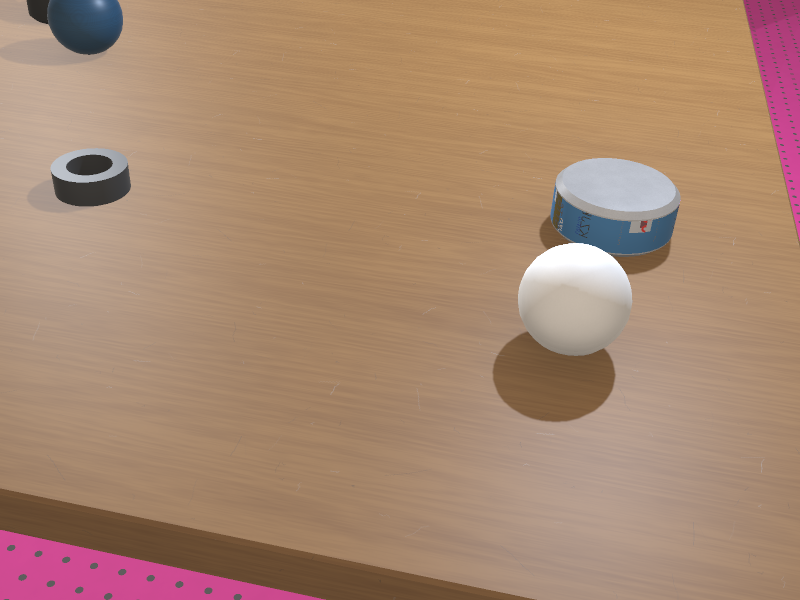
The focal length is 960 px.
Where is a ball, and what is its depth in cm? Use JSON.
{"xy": [575, 299], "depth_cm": 51.3}
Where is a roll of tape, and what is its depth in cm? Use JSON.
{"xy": [91, 186], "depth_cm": 66.1}
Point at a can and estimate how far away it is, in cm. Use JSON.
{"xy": [615, 206], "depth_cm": 62.9}
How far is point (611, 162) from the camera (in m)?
0.68
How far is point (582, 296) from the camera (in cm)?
51.3
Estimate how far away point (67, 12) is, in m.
0.85
